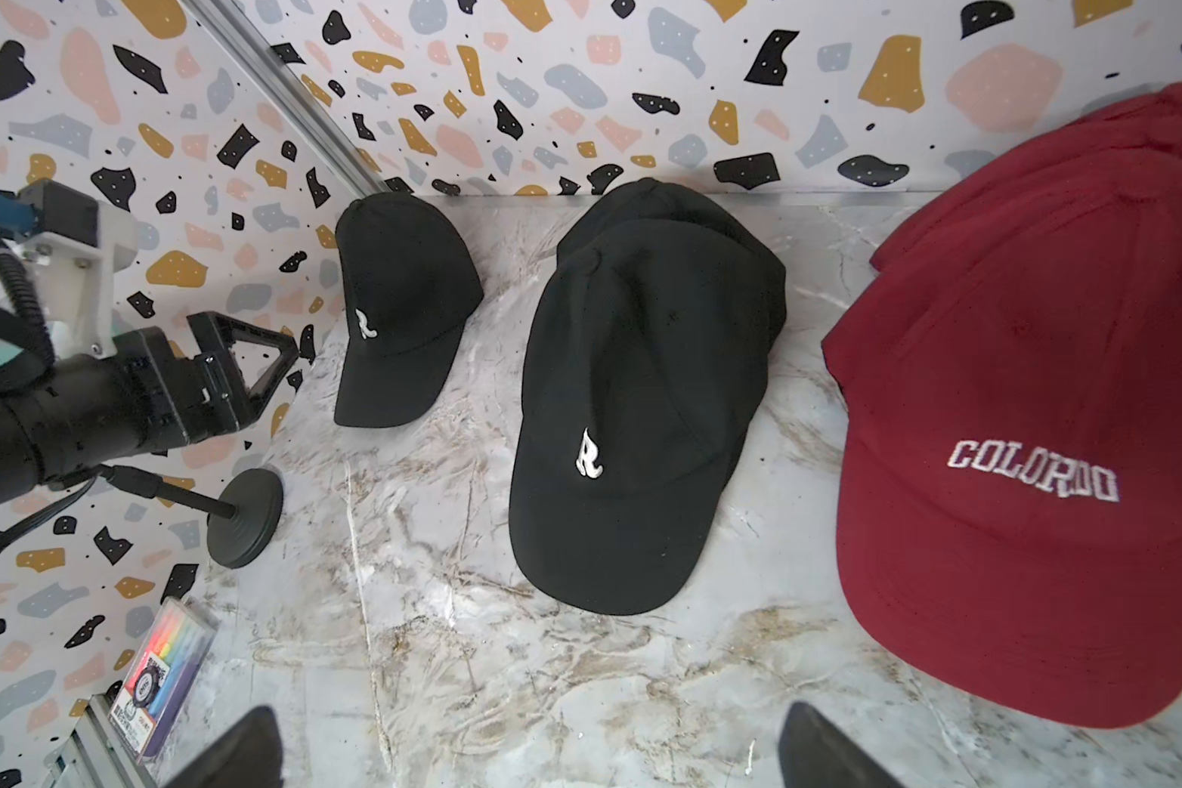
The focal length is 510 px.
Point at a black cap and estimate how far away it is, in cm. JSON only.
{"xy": [409, 273], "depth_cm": 52.5}
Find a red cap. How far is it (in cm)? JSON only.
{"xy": [1049, 359], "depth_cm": 23.7}
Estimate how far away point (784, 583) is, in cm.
33.6
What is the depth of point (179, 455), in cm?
64.9
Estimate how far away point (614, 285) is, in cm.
33.2
